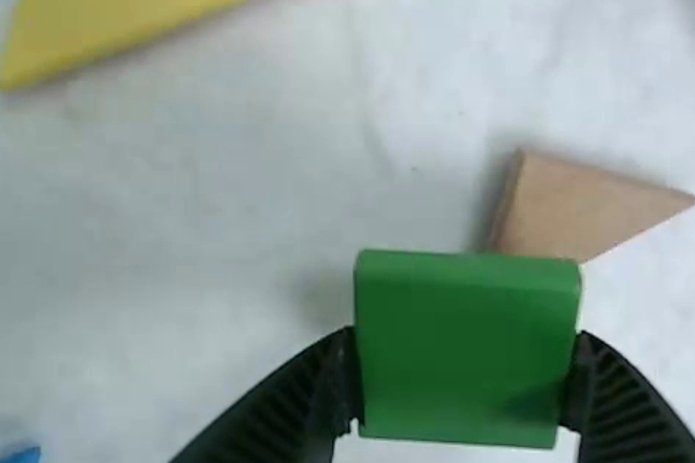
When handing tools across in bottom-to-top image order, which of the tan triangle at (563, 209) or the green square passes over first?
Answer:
The green square
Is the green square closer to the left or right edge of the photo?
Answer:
Right
